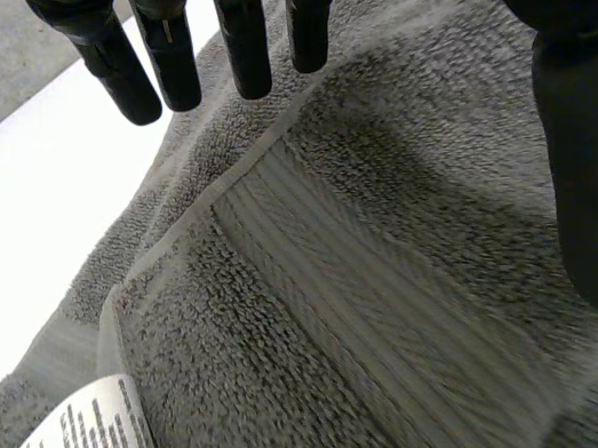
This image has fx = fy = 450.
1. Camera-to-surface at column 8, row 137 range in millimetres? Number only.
557
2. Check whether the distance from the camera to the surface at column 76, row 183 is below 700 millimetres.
yes
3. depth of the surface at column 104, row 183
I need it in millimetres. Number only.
407
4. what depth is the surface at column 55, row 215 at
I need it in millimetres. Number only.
410
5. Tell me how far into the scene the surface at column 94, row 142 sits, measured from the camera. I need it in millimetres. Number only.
464
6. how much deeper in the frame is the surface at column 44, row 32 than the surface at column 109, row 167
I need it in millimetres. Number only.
167
